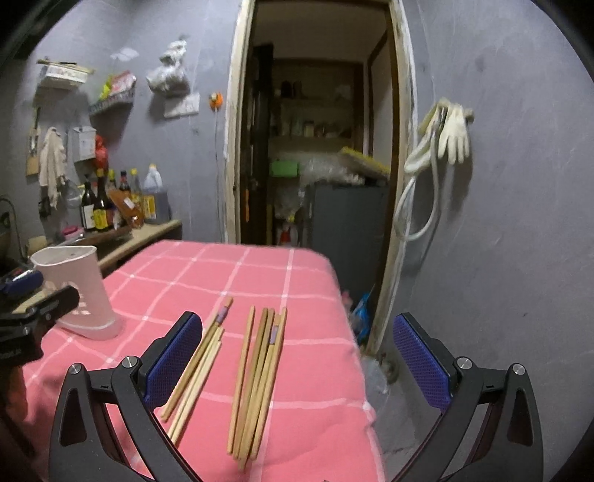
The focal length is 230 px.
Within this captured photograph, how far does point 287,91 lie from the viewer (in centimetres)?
179.2

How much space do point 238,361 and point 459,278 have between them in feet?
2.387

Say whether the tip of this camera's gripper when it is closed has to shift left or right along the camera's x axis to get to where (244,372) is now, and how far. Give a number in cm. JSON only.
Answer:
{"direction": "left", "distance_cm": 5.8}

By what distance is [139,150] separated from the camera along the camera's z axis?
2.636 feet

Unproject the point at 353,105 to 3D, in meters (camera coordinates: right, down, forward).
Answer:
(0.547, -1.315, 1.764)

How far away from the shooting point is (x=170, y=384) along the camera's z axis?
6.7cm

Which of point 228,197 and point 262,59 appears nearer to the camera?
point 228,197

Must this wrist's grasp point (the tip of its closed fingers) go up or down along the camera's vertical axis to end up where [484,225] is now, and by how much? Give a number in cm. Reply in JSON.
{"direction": "up", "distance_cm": 10.1}

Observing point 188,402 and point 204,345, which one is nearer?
point 188,402

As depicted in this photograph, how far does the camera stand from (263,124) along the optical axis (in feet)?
4.972

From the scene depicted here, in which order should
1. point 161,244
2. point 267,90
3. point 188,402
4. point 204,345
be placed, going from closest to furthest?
1. point 188,402
2. point 204,345
3. point 161,244
4. point 267,90

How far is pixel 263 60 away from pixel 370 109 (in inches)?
39.34

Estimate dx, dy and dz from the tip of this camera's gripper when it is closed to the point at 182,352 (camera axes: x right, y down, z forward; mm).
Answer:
(-48, 8, -48)

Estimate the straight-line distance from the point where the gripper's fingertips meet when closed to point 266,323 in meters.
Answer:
0.205

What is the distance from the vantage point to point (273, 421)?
0.168 m

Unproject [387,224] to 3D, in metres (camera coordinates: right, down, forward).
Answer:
(0.429, -0.106, 0.990)

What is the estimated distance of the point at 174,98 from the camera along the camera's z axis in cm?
72.2

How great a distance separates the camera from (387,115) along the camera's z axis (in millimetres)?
1329

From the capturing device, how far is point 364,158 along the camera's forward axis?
3.862 feet

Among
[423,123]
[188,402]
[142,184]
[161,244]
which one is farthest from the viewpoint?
[142,184]

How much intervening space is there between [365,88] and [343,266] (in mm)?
1649

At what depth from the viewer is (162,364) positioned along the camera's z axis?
0.064 metres

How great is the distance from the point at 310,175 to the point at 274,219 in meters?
0.830

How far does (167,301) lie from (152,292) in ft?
0.149

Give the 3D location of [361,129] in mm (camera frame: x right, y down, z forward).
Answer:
(610, -1078, 1815)

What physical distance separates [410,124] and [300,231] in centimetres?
125.8

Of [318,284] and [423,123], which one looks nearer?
[318,284]
